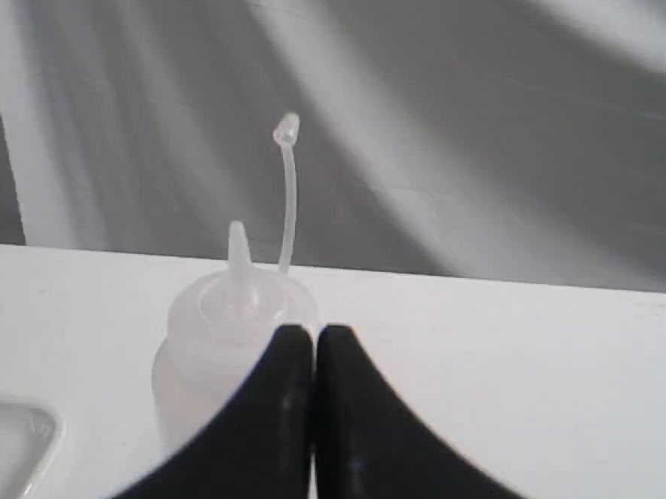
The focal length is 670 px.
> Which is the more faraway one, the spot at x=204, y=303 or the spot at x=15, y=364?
The spot at x=15, y=364
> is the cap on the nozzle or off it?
the cap is off the nozzle, sticking up on its strap.
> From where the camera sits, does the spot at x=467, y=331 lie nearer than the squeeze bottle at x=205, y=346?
No
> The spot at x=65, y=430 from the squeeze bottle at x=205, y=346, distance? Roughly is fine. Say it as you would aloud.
Two hundred twenty-four millimetres
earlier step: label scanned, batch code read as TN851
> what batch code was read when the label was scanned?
TN851
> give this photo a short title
squeeze bottle on a white table
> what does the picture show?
a dark gripper points toward a translucent squeeze bottle on a white table, with a grey curtain-like backdrop behind and the edge of a whitish tray at the left.
